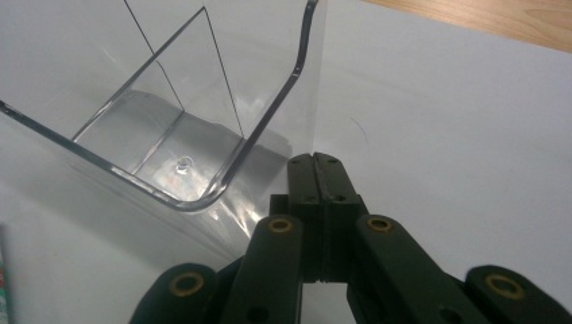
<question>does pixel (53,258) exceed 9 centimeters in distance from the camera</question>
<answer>Yep</answer>
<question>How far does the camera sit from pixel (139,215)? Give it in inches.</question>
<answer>5.8</answer>
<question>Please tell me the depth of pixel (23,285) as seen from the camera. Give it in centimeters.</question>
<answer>13.4</answer>
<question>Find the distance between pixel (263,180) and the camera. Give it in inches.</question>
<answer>5.9</answer>
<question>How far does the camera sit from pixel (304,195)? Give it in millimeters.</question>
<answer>83</answer>
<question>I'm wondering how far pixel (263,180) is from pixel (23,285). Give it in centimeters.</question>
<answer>12.0</answer>
